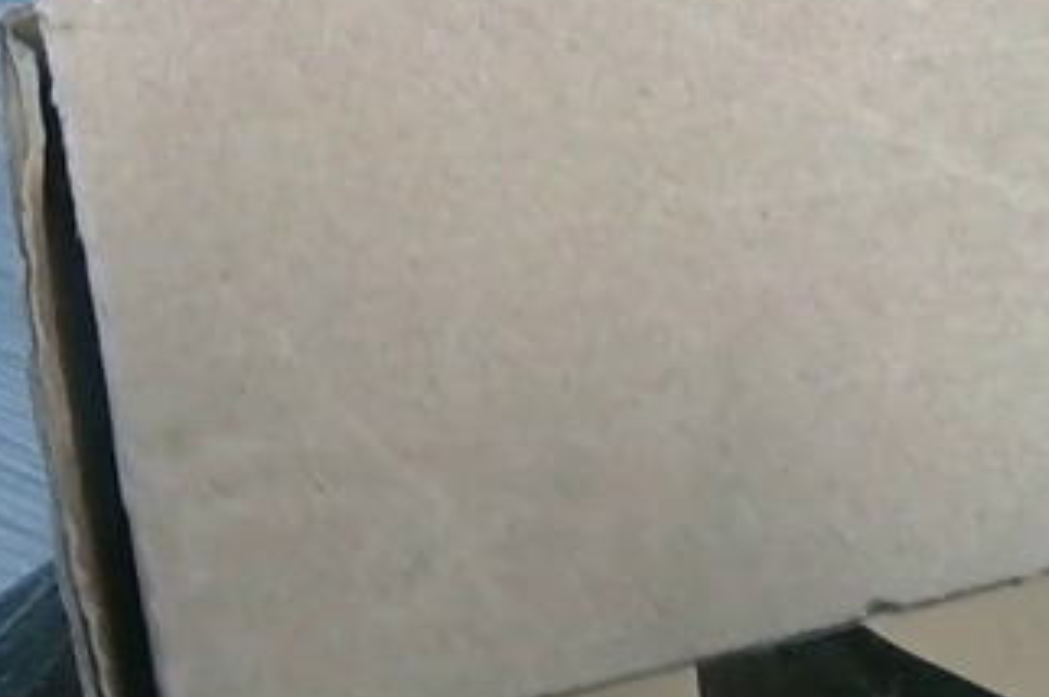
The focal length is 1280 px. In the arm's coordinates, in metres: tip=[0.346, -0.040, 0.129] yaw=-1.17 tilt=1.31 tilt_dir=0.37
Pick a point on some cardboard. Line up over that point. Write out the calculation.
Cardboard: pixel (568, 307)
Spot straight below the gripper: (423, 583)
Gap right in the picture ~ 0.005 m
Gap up in the picture ~ 0.002 m
Picture right, in the arm's axes = (cos(yaw), sin(yaw)) = (cos(-1.17), sin(-1.17)) = (0.390, -0.921)
Picture up, in the arm's axes = (-sin(yaw), cos(yaw)) = (0.921, 0.390)
Move = gap right * picture right + gap up * picture up = 0.005 * (0.390, -0.921) + 0.002 * (0.921, 0.390) = (0.004, -0.004) m
Target = tip + move = (0.346, -0.040) + (0.004, -0.004) = (0.350, -0.044) m
Distance to move = sqrt(0.004**2 + (-0.004)**2) = 0.006 m
Lined up already (within 0.02 m)? 0.006 < 0.02, so yes
